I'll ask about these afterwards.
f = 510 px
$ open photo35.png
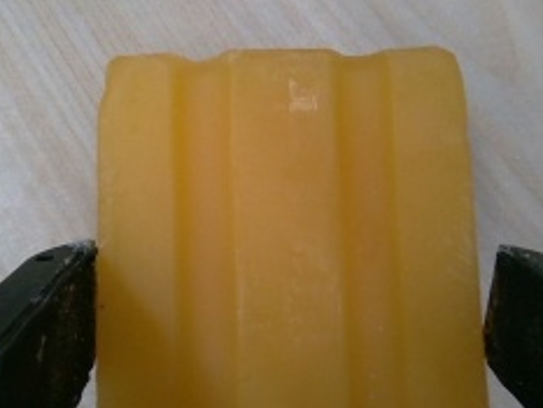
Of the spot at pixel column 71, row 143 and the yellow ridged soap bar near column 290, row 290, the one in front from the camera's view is the yellow ridged soap bar near column 290, row 290.
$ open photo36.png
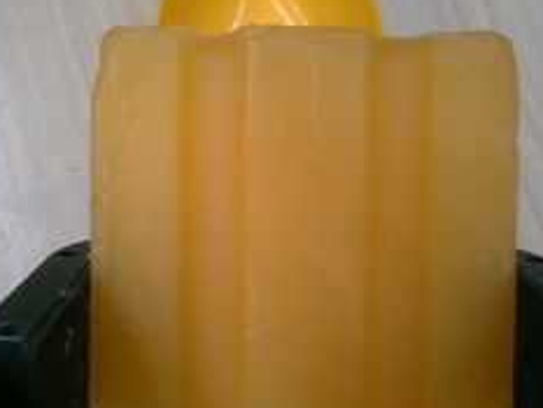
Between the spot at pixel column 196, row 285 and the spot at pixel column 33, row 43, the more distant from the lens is the spot at pixel column 33, row 43.
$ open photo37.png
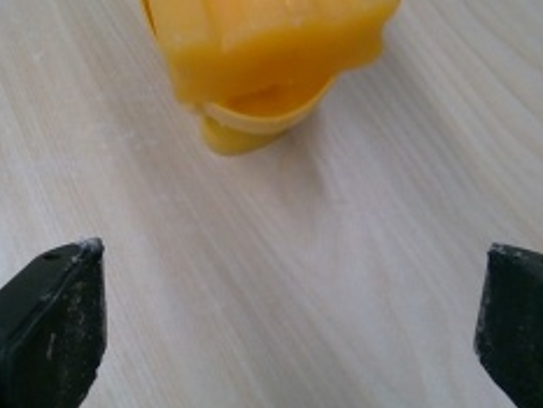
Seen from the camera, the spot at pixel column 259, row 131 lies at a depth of 18.1cm.
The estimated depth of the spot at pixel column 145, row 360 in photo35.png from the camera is 7.7cm.
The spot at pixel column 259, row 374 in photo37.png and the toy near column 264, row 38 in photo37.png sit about 12.0cm from each other.
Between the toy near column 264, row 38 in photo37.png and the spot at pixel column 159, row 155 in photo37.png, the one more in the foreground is the toy near column 264, row 38 in photo37.png.
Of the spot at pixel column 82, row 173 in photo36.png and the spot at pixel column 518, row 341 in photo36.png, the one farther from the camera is the spot at pixel column 82, row 173 in photo36.png.
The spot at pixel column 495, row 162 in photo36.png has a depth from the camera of 8.0cm.
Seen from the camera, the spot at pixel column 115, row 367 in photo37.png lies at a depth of 19.0cm.
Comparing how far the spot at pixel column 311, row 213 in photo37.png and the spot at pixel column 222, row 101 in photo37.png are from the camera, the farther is the spot at pixel column 311, row 213 in photo37.png.
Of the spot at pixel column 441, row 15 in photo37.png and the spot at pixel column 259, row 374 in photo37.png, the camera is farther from the spot at pixel column 441, row 15 in photo37.png.
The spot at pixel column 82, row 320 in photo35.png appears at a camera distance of 8.0cm.
